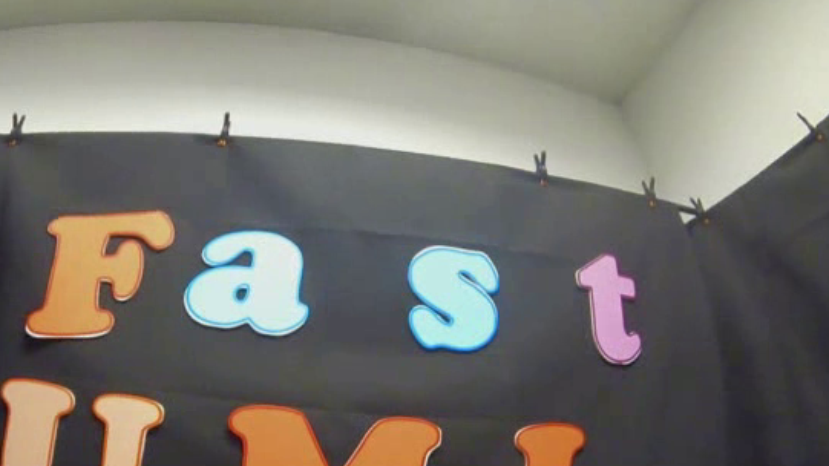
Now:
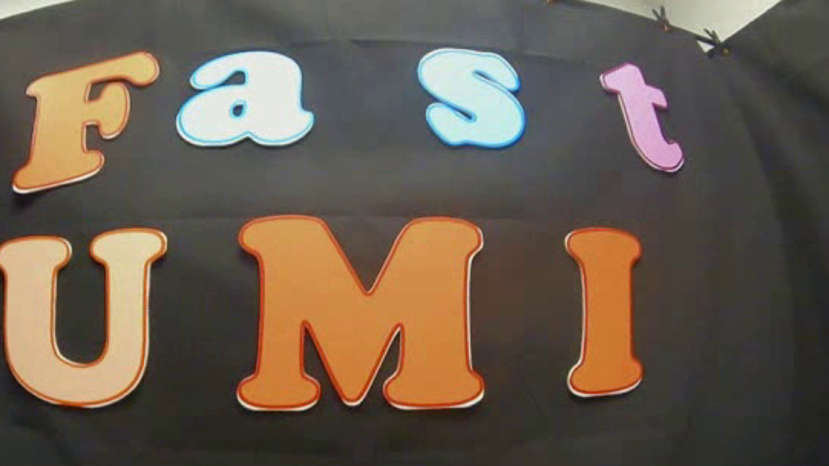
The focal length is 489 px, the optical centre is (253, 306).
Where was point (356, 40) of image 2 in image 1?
[357, 231]
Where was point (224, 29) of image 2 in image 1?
[239, 200]
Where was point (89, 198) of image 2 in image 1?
[96, 355]
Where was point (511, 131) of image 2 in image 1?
[482, 334]
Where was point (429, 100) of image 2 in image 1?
[414, 301]
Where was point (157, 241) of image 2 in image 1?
[154, 411]
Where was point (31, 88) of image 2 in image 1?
[53, 225]
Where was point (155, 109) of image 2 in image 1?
[166, 278]
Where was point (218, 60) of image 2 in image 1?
[230, 236]
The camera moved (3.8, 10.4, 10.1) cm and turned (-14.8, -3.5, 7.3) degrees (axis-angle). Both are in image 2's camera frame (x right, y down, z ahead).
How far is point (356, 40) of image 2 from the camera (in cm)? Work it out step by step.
Same point in image 1: (357, 231)
Lens distortion: too large to triangulate
Depth by eye ~ 69.8 cm
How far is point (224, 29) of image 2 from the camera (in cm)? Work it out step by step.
Same point in image 1: (239, 200)
Lens distortion: too large to triangulate
Depth by eye ~ 74.4 cm
